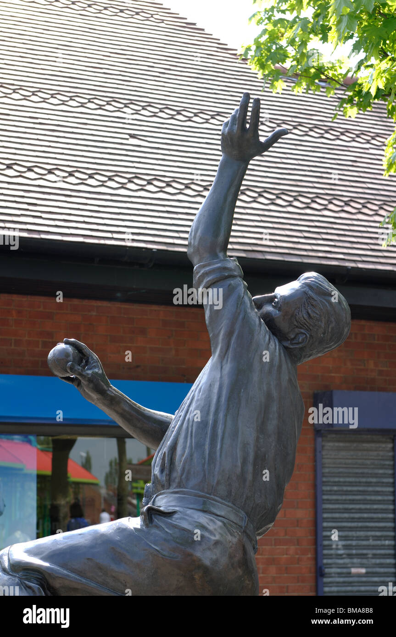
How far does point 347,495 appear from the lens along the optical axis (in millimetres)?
8336

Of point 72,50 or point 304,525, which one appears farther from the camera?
point 72,50

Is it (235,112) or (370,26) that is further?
(370,26)

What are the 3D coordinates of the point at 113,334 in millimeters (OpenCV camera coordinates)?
(-803, 150, 7750)

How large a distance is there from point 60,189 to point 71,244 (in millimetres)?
1013

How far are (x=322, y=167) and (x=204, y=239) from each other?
6.63 m

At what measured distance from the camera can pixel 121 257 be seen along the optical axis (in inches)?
265

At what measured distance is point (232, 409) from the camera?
2699mm

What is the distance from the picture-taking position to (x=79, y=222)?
6.94m

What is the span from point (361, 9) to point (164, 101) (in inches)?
166

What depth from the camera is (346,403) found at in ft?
26.6

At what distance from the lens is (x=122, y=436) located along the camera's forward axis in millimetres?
7707

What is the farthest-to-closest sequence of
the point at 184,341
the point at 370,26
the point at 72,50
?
the point at 72,50 > the point at 184,341 > the point at 370,26

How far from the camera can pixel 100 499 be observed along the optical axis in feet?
25.2

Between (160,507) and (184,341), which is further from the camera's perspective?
(184,341)

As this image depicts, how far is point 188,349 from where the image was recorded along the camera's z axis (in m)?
7.98

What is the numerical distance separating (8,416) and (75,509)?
3.74 ft

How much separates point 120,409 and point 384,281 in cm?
500

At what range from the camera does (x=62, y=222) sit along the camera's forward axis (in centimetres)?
689

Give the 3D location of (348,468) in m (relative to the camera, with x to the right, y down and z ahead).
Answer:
(1.54, 1.55, 8.39)

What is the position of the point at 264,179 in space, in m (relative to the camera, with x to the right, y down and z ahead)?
(0.70, -1.47, 8.63)

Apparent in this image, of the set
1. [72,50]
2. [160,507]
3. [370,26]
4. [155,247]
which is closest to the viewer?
[160,507]
